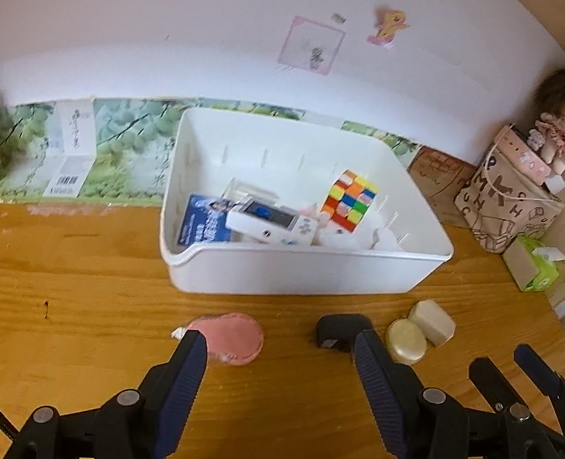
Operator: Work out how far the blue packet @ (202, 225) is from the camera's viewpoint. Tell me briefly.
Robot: About 30.9 centimeters.
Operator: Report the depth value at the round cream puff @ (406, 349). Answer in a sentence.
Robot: The camera is 29.0 centimeters from the round cream puff @ (406, 349).
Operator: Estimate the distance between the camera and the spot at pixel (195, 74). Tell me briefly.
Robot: 35.3 centimeters or so.
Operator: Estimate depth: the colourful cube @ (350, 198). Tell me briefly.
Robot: Approximately 38.8 centimeters.
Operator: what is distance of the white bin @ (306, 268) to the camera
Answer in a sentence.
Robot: The depth is 28.0 centimeters.
